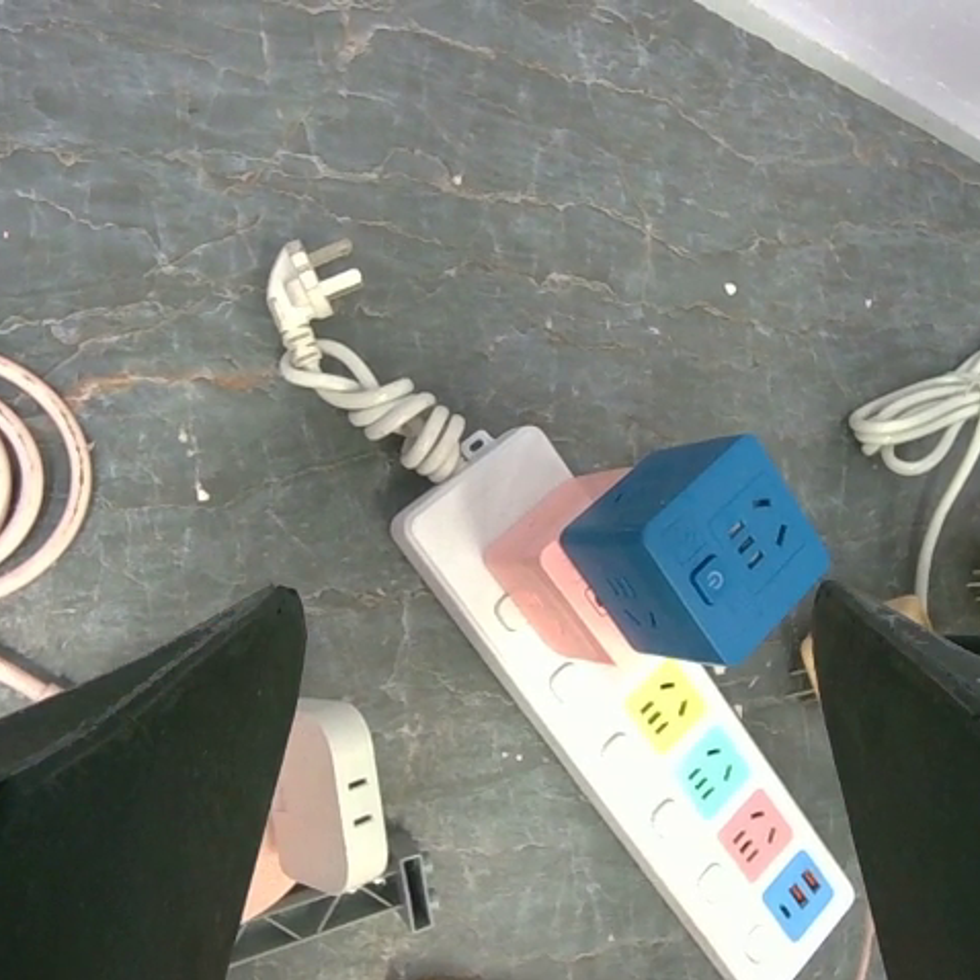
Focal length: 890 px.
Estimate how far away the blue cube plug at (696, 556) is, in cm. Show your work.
Actual span: about 7.7 cm
Edges: (612, 616), (790, 491)
Span in the image = sqrt((790 - 612)^2 + (616 - 491)^2) = 218 px
Depth = focal length * actual span / span in the image = 890 * 7.7 / 218 = 31.4 cm
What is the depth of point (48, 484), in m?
0.34
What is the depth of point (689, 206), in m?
0.47
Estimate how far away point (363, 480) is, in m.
0.39
